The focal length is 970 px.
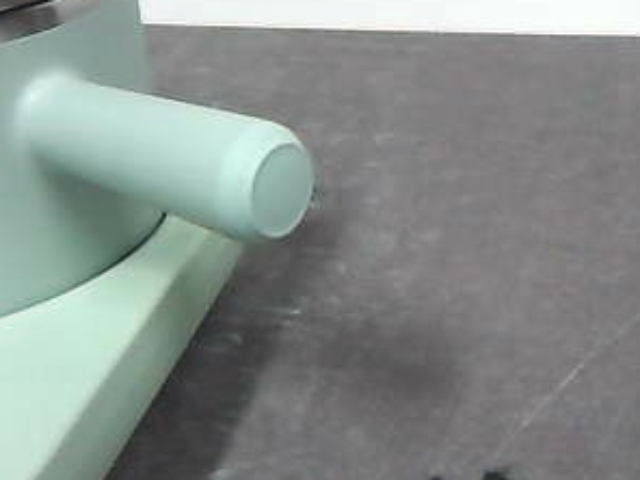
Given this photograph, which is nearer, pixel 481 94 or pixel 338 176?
pixel 338 176

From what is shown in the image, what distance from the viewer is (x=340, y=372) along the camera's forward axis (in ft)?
1.205

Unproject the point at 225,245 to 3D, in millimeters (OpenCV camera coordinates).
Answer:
(-34, 2, 362)

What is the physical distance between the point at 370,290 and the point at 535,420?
0.357ft

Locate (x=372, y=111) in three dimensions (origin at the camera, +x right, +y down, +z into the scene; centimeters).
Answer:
(3.2, -7.9, 60.1)

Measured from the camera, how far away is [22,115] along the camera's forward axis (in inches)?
11.40

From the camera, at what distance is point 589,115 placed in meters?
0.572

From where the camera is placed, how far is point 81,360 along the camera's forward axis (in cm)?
28.9

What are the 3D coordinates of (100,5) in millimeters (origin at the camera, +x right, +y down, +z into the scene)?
(-65, -70, 309)

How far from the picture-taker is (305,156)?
26.0 cm

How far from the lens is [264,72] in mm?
672

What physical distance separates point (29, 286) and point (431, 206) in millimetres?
224

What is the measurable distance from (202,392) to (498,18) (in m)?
0.445

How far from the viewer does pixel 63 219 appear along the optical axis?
0.310 meters

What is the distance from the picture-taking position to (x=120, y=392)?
29.0 cm

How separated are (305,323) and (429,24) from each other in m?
0.390

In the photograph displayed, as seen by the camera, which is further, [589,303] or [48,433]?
[589,303]

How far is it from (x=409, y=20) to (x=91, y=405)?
1.693ft

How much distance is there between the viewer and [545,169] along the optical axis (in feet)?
1.679

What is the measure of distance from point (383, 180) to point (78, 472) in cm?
27.8

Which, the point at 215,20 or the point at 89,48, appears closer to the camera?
the point at 89,48

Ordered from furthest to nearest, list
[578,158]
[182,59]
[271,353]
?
[182,59], [578,158], [271,353]

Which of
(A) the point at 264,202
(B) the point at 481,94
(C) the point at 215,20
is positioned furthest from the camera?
(C) the point at 215,20
